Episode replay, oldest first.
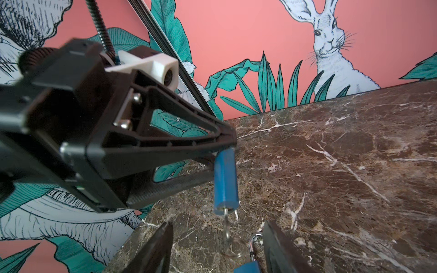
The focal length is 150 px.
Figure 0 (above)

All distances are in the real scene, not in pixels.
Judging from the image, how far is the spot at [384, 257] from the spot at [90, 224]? ~69.6 centimeters
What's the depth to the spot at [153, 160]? ~8.1 centimeters
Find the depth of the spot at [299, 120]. ~44.5 centimeters
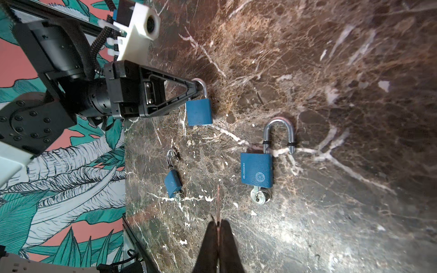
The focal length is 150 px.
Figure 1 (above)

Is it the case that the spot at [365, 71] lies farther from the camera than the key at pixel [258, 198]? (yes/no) no
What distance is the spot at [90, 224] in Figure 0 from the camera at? ~49.6 centimeters
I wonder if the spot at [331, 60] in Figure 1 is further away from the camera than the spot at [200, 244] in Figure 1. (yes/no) no
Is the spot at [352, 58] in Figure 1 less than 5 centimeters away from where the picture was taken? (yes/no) no
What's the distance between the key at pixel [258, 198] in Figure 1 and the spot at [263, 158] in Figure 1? ~4.6 centimeters
